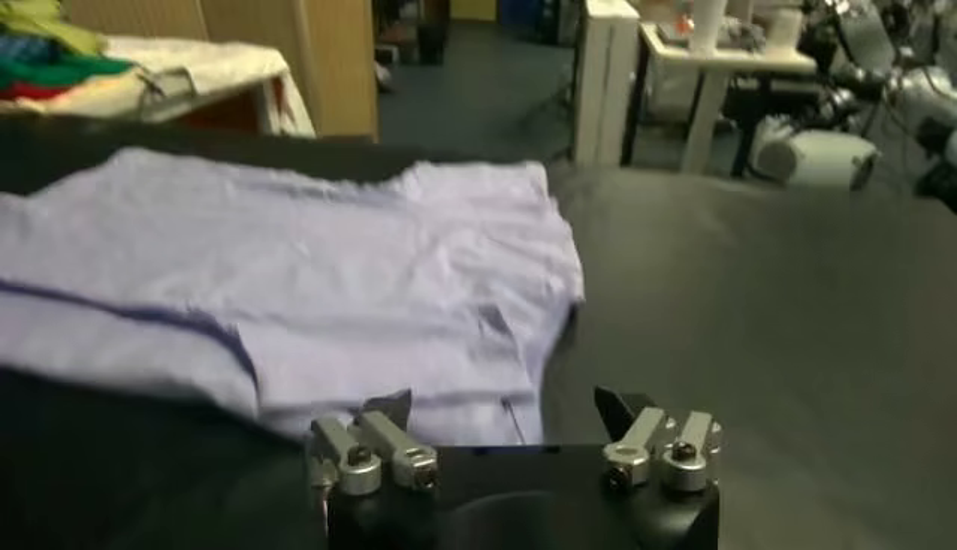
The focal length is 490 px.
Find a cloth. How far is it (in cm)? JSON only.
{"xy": [394, 287], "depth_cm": 38.5}
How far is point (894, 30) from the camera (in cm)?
216.6
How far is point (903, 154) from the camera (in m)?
2.881
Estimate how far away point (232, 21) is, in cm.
213.5
